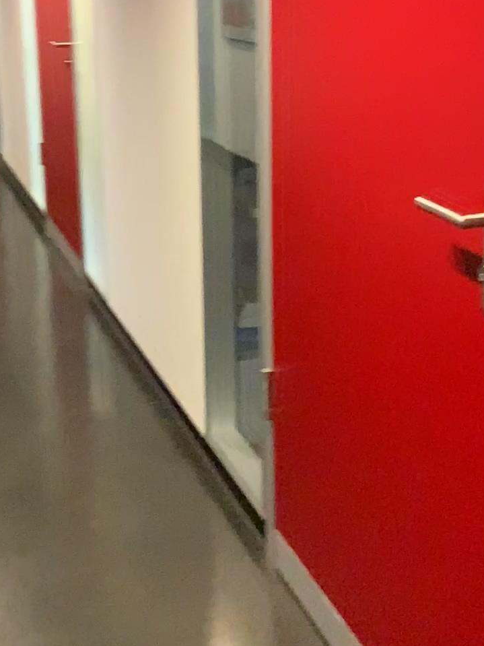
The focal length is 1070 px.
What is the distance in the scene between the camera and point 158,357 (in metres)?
3.47

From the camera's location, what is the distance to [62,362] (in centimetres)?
383

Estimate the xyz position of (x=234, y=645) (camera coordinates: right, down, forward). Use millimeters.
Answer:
(-21, 674, 2375)

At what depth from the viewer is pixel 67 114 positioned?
4.44 meters

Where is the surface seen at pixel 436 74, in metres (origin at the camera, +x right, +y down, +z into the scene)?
(0.29, -0.37, 1.62)

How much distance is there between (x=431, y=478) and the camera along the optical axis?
181 cm

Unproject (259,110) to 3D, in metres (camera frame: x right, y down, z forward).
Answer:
(0.05, -0.52, 2.63)

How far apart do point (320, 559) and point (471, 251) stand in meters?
0.98

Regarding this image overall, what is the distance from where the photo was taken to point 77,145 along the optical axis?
4.27m

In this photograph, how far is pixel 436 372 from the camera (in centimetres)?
175

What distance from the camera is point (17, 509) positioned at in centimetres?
289

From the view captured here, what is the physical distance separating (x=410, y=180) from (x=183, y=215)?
133 centimetres

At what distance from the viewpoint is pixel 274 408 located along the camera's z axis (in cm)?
251

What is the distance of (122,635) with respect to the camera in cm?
240
